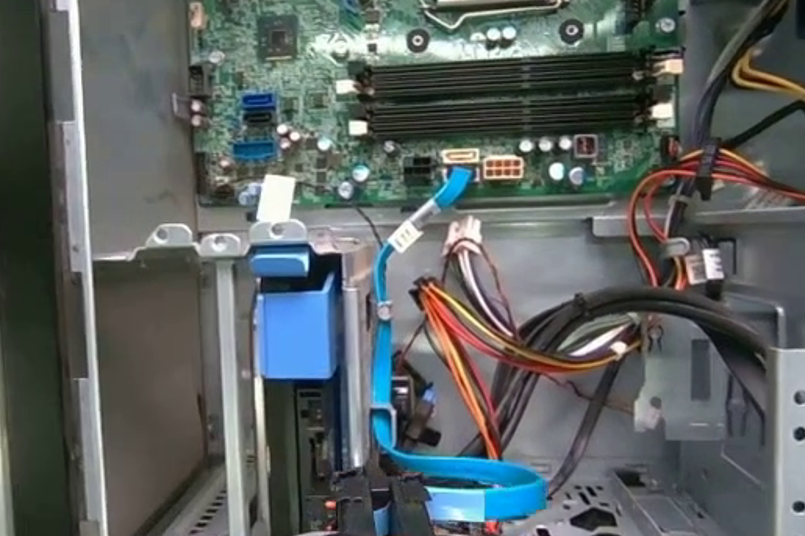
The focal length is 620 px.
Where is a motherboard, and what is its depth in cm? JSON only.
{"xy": [393, 36], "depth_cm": 31.8}
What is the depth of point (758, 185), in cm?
25.9
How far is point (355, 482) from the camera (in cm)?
16.3
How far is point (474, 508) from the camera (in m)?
0.161
